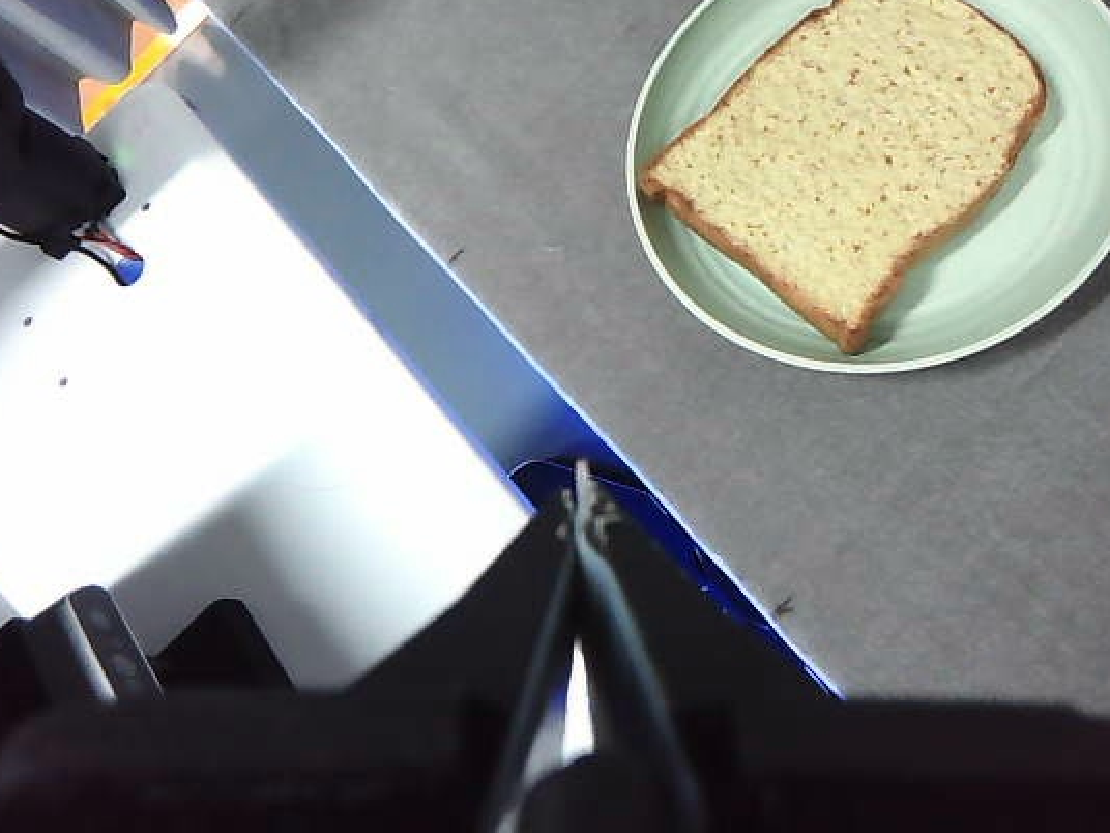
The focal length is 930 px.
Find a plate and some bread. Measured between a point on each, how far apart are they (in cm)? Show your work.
Plate: pixel (1055, 220), depth ≈ 36.2 cm
Bread: pixel (866, 137), depth ≈ 38.3 cm
Offset across the image ≈ 7.5 cm
Depth offset = 38.3 − 36.2 = 2.1 cm
Distance = √(offset across the image² + depth offset²) = √(7.5² + 2.1²) = 7.8 cm
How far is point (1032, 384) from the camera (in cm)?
35.2
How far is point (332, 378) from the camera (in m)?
0.443
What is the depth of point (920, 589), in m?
0.345
